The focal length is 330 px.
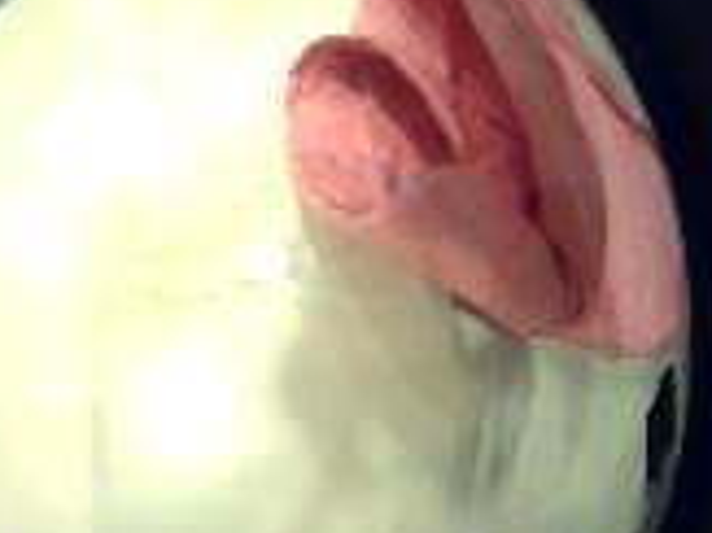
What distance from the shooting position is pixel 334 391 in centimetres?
15.7

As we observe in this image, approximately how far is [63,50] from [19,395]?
0.868 ft

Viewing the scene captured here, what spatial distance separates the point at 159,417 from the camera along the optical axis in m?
0.139

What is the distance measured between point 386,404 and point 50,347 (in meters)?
0.191

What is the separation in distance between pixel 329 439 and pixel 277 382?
0.122ft

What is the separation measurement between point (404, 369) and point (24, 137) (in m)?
0.275

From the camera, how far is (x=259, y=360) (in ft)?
0.501

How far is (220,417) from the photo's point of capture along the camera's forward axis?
0.477ft

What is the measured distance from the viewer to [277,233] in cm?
16.1

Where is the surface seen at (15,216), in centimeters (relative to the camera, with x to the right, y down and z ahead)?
(-20.6, -4.9, 13.7)

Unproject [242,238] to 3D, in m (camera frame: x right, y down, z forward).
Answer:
(-0.052, -0.014, 0.158)

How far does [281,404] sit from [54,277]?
0.152m

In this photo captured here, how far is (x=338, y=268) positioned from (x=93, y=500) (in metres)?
0.195

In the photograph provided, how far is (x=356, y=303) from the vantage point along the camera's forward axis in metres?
0.164

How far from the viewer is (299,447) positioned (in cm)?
15.1

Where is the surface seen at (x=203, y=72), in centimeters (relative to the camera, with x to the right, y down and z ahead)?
(-6.7, -11.3, 16.9)

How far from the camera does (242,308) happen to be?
0.154 m

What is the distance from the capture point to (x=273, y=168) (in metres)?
0.165
